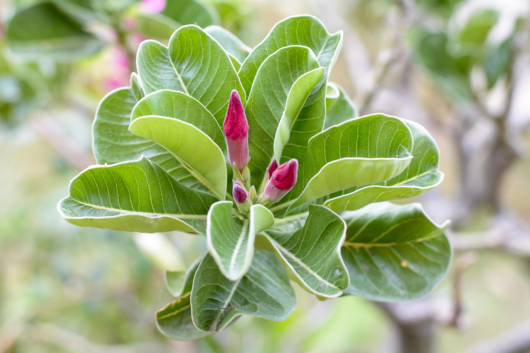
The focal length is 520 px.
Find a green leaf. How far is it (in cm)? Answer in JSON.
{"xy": [135, 199], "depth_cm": 22.7}
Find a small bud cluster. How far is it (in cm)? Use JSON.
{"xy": [242, 159], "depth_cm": 24.4}
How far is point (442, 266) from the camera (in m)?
0.273
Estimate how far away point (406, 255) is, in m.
0.277
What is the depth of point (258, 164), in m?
0.270
